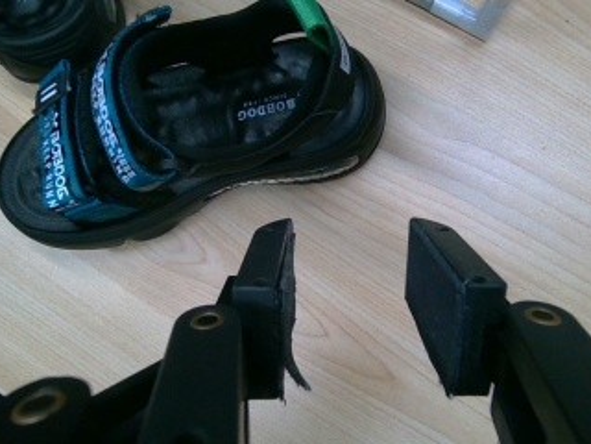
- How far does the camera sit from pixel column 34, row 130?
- 20 centimeters
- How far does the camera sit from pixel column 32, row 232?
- 19 centimeters
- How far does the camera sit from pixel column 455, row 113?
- 21 centimeters
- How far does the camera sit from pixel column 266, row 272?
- 8 centimeters
